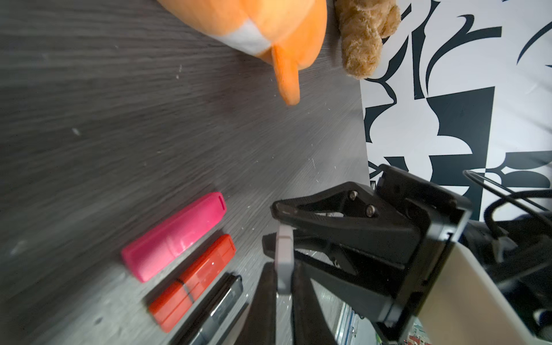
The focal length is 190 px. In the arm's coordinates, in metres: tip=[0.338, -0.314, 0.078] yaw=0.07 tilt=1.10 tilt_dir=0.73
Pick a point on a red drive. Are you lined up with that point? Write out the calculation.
Red drive: pixel (171, 304)
Going straight down, the gripper lands at: (211, 255)
Gap right in the image ≈ -0.024 m
Gap up in the image ≈ -0.017 m
Image right, in the arm's axes = (cos(yaw), sin(yaw)) = (cos(0.07), sin(0.07)) = (0.998, 0.070)
Image up, in the arm's axes = (-sin(yaw), cos(yaw)) = (-0.070, 0.998)
Move = gap right × image right + gap up × image up = -0.024 × (0.998, 0.070) + (-0.017) × (-0.070, 0.998) = (-0.023, -0.019) m
Goal = tip + move = (0.338, -0.314) + (-0.023, -0.019) = (0.315, -0.333) m
Length of the move = √((-0.023)² + (-0.019)²) = 0.030 m
Lined up (within 0.02 m)? 0.030 ≥ 0.02, so no
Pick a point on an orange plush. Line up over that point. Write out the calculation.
Orange plush: pixel (277, 30)
Going straight down, the gripper lands at: (211, 255)
Gap right in the image ≈ -0.014 m (measured in the arm's xy plane; from this camera angle, the point appears right of the landing spot)
Gap up in the image ≈ 0.110 m
Image right, in the arm's axes = (cos(yaw), sin(yaw)) = (cos(0.07), sin(0.07)) = (0.998, 0.070)
Image up, in the arm's axes = (-sin(yaw), cos(yaw)) = (-0.070, 0.998)
Move = gap right × image right + gap up × image up = -0.014 × (0.998, 0.070) + 0.110 × (-0.070, 0.998) = (-0.022, 0.109) m
Goal = tip + move = (0.338, -0.314) + (-0.022, 0.109) = (0.316, -0.205) m
Length of the move = √((-0.022)² + 0.109²) = 0.111 m
Lined up before moving (within 0.02 m)? 0.111 ≥ 0.02, so no
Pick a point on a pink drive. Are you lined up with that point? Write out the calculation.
Pink drive: pixel (152, 252)
Going straight down, the gripper lands at: (211, 255)
Gap right in the image ≈ -0.036 m
Gap up in the image ≈ 0.011 m
Image right, in the arm's axes = (cos(yaw), sin(yaw)) = (cos(0.07), sin(0.07)) = (0.998, 0.070)
Image up, in the arm's axes = (-sin(yaw), cos(yaw)) = (-0.070, 0.998)
Move = gap right × image right + gap up × image up = -0.036 × (0.998, 0.070) + 0.011 × (-0.070, 0.998) = (-0.037, 0.008) m
Goal = tip + move = (0.338, -0.314) + (-0.037, 0.008) = (0.301, -0.306) m
Length of the move = √((-0.037)² + 0.008²) = 0.038 m
Lined up (within 0.02 m)? 0.038 ≥ 0.02, so no
